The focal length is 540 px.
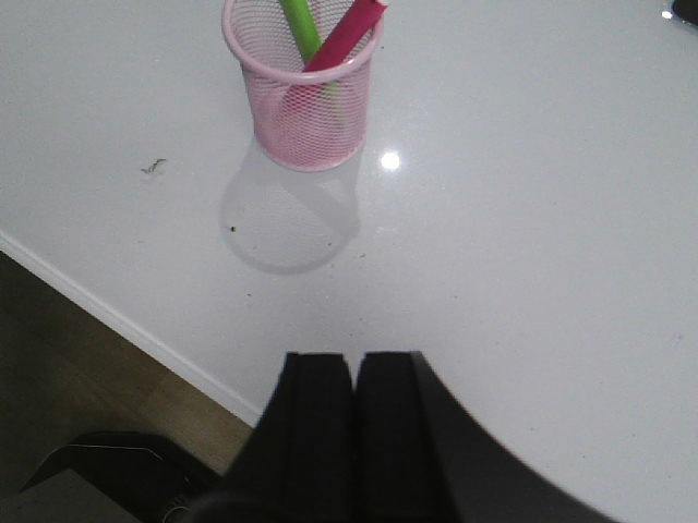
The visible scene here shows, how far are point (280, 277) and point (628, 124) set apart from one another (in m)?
0.276

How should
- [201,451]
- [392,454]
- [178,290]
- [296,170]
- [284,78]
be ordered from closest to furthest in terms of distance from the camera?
[392,454] → [284,78] → [178,290] → [296,170] → [201,451]

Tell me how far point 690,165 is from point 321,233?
0.872ft

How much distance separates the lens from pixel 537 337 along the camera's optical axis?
0.332 m

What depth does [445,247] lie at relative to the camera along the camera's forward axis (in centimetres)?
35.6

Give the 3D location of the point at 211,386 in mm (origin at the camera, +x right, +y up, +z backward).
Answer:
(-80, -82, -320)

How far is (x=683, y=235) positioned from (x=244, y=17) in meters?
0.314

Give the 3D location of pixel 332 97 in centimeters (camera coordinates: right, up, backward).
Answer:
(-0.8, 8.7, -30.9)

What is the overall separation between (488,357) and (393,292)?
0.070m

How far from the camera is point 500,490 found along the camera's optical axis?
0.075 metres

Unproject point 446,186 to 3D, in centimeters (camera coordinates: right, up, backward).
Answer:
(7.0, 4.3, -37.4)

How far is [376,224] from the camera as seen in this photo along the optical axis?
1.188ft

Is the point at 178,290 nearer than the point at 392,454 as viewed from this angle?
No

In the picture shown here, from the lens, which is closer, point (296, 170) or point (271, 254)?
point (271, 254)

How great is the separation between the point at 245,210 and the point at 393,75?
15.6 cm

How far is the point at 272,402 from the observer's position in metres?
0.097

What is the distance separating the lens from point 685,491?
0.298 m

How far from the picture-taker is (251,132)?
1.282 ft

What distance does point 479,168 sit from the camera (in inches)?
14.97

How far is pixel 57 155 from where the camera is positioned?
1.251 ft

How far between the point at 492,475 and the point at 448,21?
0.421m

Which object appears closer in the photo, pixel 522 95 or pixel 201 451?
pixel 522 95

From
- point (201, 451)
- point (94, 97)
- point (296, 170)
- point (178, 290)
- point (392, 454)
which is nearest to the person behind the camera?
point (392, 454)
